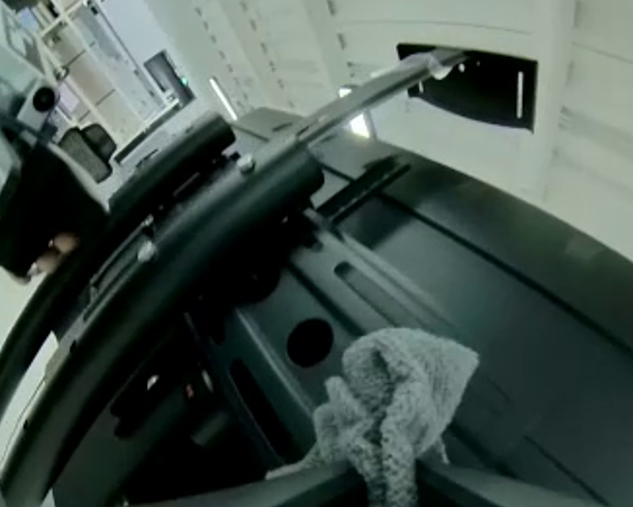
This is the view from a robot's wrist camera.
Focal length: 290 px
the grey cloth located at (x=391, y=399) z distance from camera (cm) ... 9.1
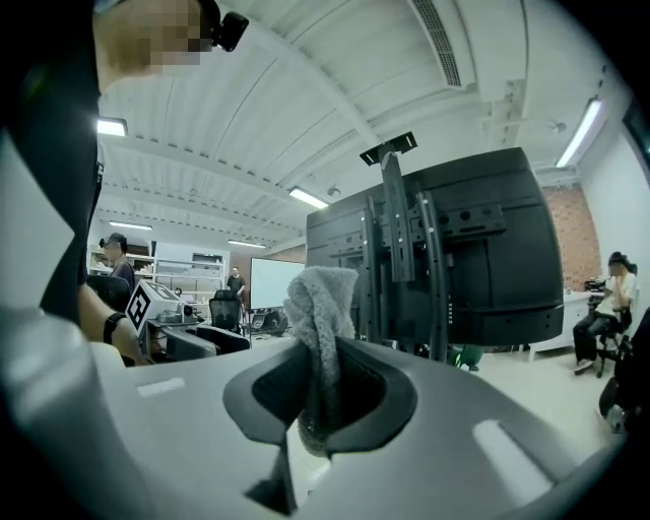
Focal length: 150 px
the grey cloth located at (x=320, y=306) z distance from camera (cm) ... 9.2
